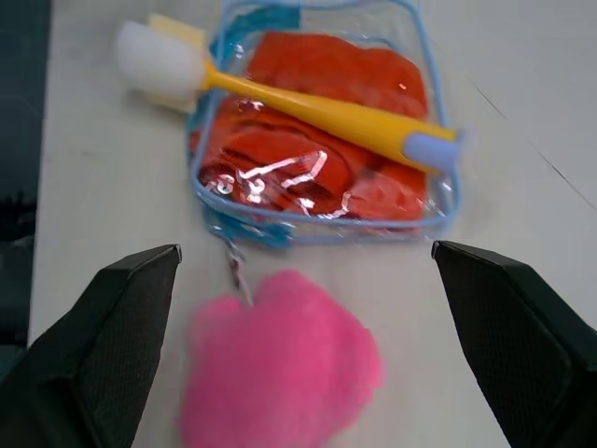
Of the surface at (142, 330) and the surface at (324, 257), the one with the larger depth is the surface at (324, 257).
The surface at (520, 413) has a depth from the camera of 66 mm.
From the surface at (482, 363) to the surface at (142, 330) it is 72 mm.
